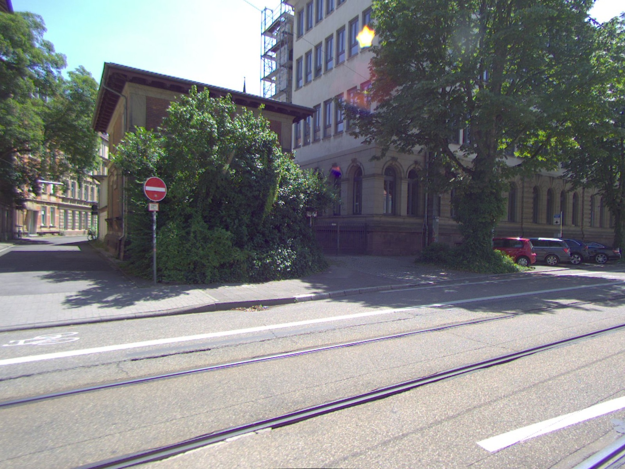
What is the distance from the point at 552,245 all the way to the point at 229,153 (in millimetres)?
18845

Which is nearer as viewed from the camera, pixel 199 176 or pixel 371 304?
pixel 371 304

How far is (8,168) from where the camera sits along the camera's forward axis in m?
30.6

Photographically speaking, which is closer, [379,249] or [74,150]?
[379,249]

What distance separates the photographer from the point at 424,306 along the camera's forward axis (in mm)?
7372

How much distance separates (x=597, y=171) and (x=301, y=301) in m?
27.7

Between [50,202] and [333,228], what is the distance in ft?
124

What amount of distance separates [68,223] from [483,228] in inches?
1973

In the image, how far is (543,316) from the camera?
6.69 metres

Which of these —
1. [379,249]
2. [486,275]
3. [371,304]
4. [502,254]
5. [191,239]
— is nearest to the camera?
[371,304]

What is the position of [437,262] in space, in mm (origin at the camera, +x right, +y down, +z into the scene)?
(5609, 1216, 17251)

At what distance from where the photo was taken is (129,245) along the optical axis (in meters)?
12.6

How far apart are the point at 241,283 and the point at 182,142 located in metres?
4.99

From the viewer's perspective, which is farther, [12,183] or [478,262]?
[12,183]

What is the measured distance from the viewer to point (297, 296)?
29.1ft

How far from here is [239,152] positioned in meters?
11.7

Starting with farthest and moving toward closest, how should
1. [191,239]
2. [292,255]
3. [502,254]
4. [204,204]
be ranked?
1. [502,254]
2. [292,255]
3. [204,204]
4. [191,239]

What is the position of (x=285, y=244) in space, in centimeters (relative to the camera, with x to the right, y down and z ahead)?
(-89, 33, 1262)

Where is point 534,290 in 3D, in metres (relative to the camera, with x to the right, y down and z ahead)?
(5.74, 1.39, 9.87)

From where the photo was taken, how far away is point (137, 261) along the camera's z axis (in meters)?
12.1

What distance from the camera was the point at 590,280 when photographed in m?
12.5

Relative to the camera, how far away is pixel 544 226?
32.1 metres

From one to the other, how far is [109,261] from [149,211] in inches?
131
